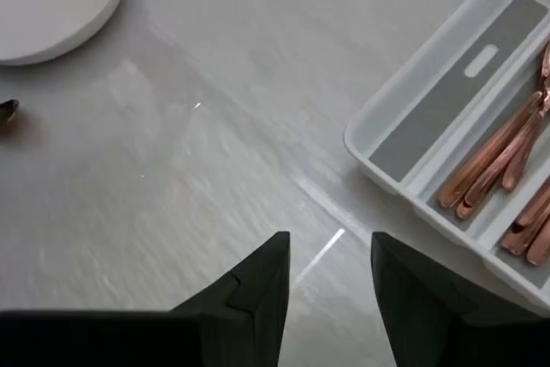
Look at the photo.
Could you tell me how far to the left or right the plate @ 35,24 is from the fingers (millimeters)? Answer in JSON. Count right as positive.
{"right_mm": -306}
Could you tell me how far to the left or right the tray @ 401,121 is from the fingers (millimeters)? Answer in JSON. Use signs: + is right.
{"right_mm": 74}
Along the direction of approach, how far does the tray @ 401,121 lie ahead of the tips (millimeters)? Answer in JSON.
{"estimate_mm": 182}
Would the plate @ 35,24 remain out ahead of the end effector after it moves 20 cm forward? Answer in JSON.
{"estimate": true}
